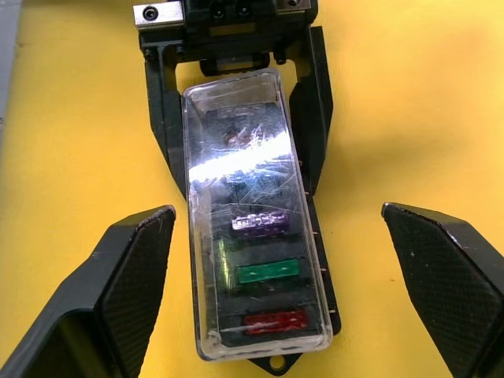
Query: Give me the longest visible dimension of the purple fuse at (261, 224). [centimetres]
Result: 2.1 cm.
